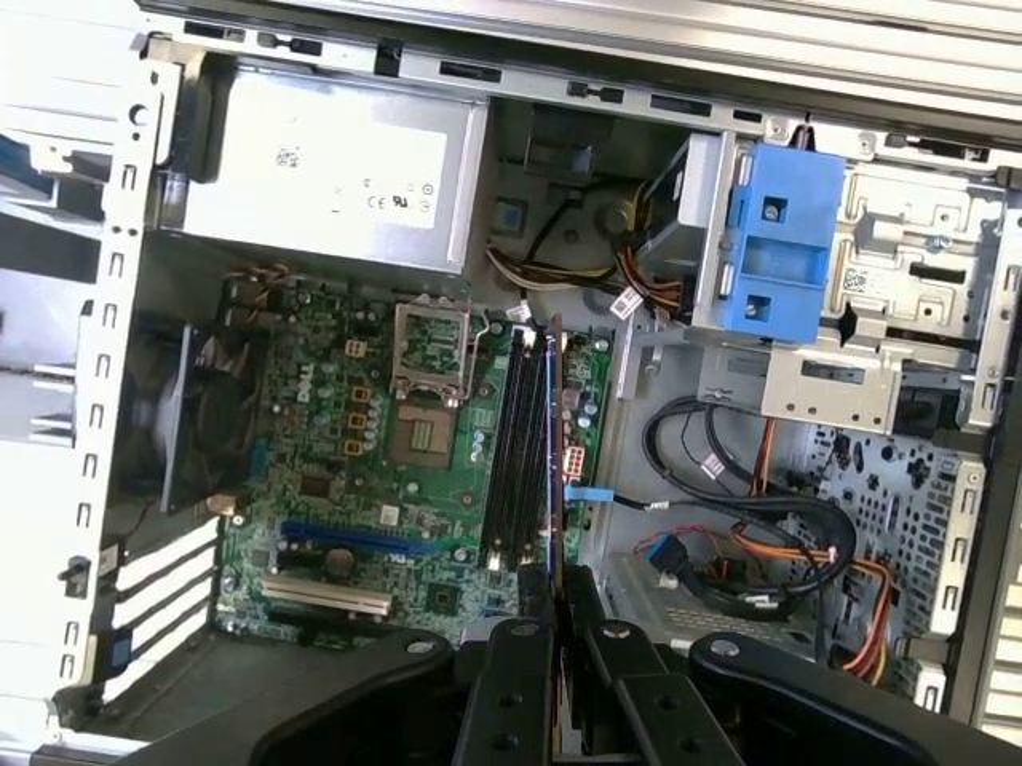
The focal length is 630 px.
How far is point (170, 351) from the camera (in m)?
0.294
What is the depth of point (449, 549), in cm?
43.6
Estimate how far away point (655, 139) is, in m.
0.305
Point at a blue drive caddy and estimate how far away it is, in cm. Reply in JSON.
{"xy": [783, 240], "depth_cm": 27.2}
